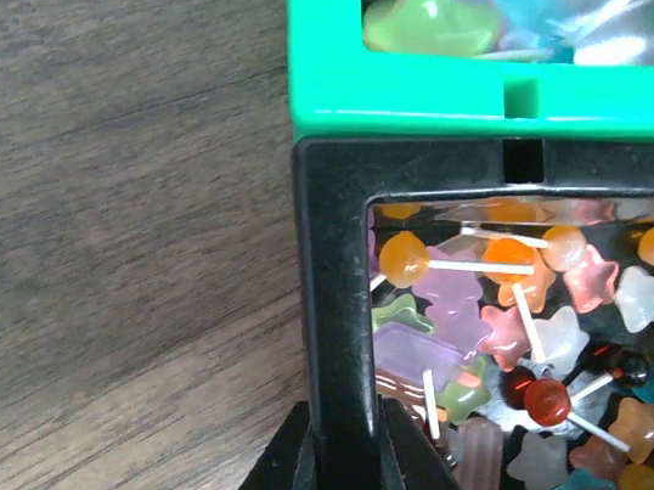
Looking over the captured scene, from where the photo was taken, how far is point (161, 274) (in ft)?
0.452

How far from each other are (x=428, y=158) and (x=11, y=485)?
0.140 meters

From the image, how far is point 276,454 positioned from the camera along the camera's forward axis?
6.8cm

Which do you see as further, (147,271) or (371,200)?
(147,271)

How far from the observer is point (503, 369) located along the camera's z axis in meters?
0.144

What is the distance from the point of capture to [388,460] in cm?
6.8

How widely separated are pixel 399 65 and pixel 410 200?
2.0 centimetres

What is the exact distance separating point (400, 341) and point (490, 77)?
0.083 meters

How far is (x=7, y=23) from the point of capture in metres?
0.132

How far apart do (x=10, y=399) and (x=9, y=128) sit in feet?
0.240

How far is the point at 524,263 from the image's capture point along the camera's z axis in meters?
0.141

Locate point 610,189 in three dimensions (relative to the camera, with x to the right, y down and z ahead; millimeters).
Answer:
(47, -9, 76)

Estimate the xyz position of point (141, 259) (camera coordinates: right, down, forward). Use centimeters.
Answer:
(-5.2, 0.4, 13.7)

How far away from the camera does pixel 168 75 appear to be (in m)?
0.139

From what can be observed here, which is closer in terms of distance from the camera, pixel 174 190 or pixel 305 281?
pixel 305 281

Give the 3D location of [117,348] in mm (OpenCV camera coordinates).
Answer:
(-59, 29, 135)

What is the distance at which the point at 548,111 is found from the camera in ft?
0.239

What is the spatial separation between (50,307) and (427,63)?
118 millimetres

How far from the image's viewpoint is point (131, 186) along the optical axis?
0.137m

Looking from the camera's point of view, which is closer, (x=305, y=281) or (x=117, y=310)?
(x=305, y=281)

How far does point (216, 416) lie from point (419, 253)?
7.6 cm
